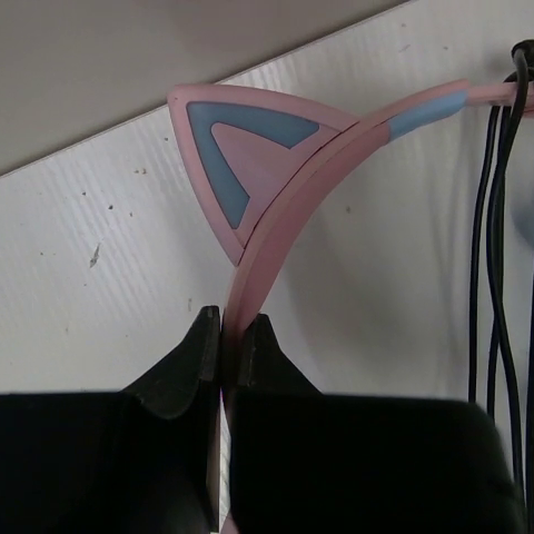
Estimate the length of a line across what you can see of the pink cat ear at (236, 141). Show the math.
Actual size ~ 4.0 cm
Opposite edges: (173, 89), (286, 183)
Size in the image = sqrt((286 - 173)**2 + (183 - 89)**2) = 147 px
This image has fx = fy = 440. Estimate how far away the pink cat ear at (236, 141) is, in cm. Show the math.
Depth = focal length * actual size / size in the image = 440 * 4.0 / 147 = 12.0 cm
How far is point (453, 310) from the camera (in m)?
0.191
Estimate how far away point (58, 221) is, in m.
0.195
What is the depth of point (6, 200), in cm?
19.4
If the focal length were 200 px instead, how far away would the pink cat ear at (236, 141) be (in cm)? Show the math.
Depth = focal length * actual size / size in the image = 200 * 4.0 / 147 = 5.4 cm
